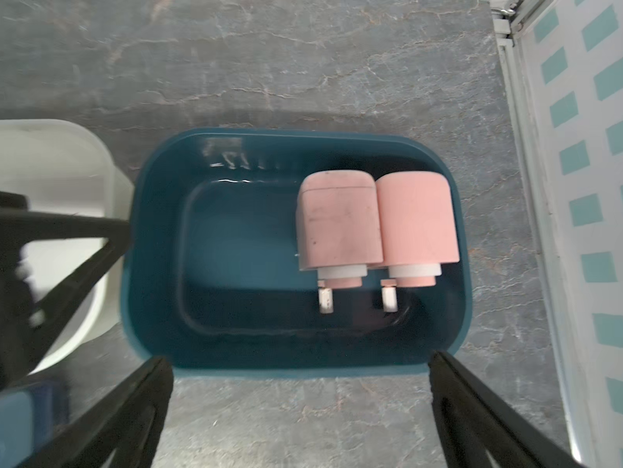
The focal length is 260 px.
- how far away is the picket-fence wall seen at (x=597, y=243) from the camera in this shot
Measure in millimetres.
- 305 millimetres.
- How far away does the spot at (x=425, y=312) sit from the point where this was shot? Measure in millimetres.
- 228 millimetres.
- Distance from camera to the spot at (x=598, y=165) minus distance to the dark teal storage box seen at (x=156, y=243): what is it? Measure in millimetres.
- 85 millimetres.
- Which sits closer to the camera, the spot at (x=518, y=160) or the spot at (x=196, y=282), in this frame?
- The spot at (x=196, y=282).
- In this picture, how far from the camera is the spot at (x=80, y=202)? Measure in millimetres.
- 232 millimetres.
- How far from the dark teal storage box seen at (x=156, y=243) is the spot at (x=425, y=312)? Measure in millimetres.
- 235 millimetres.
